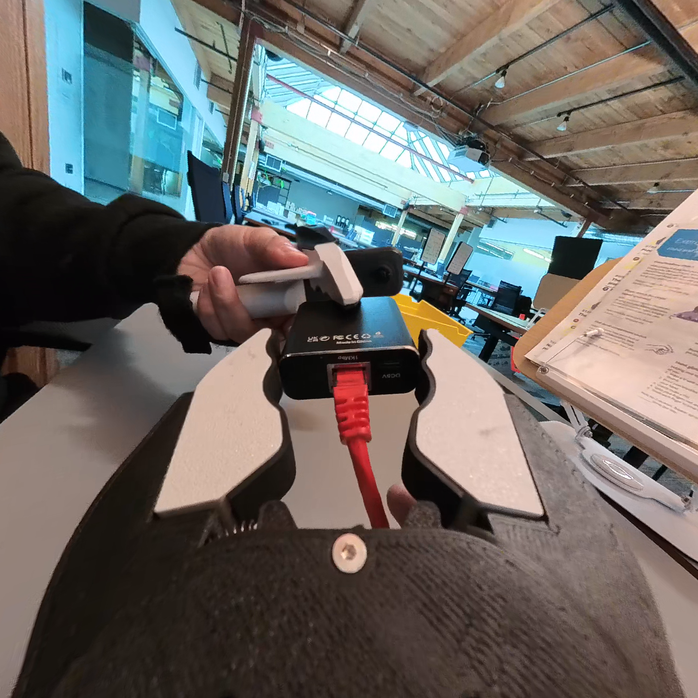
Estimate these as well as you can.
What's the camera's distance to point (84, 354)? Answer in a sentence. It's roughly 28 cm from the lens.
Distance, point (392, 105) to point (522, 101)? Answer in a sentence. My estimate is 187 cm.
Give me the direct distance from point (84, 354) to point (13, 512). Tell me briefly. Close to 17 cm.
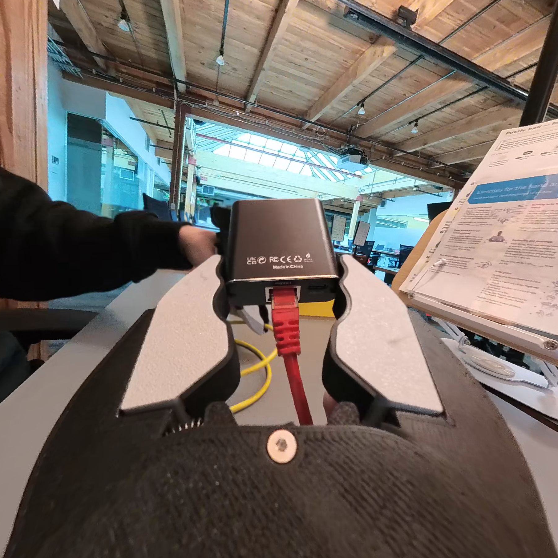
What's the camera's distance to point (371, 401)? Answer in a sentence. It's roughly 6 cm from the lens.
Distance, point (212, 3) to point (264, 37)? Answer in a sentence. My estimate is 72 cm.
Give me the direct distance from point (320, 66) to point (338, 345). Tell me briefly. Close to 490 cm.
